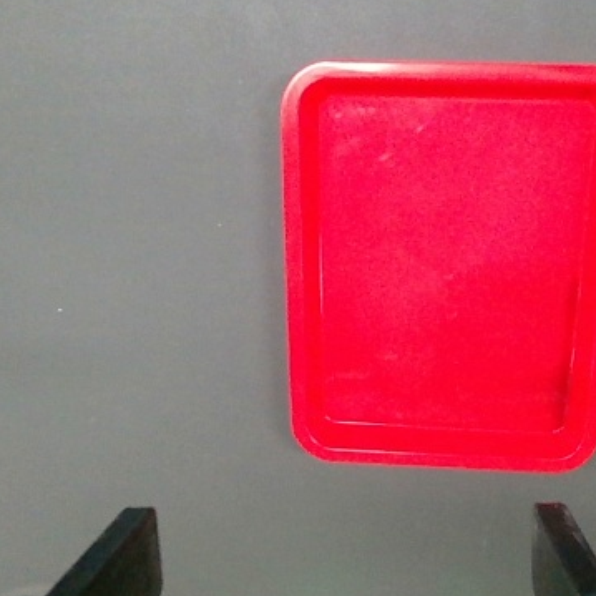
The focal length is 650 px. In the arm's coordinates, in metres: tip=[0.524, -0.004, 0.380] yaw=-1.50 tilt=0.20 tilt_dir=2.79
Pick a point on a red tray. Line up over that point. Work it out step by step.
Red tray: pixel (459, 190)
Where the gripper would land: (413, 256)
Offset right in the image ~ 0.038 m
Offset up in the image ~ 0.053 m
Image right, in the arm's axes = (cos(yaw), sin(yaw)) = (cos(-1.50), sin(-1.50)) = (0.071, -0.997)
Image up, in the arm's axes = (-sin(yaw), cos(yaw)) = (0.997, 0.071)
Move = offset right * image right + offset up * image up = 0.038 * (0.071, -0.997) + 0.053 * (0.997, 0.071) = (0.056, -0.034) m
Goal = tip + move = (0.524, -0.004) + (0.056, -0.034) = (0.580, -0.038) m
Distance to move = sqrt(0.056**2 + (-0.034)**2) = 0.066 m
Lined up already (within 0.02 m)? 0.066 >= 0.02, so no
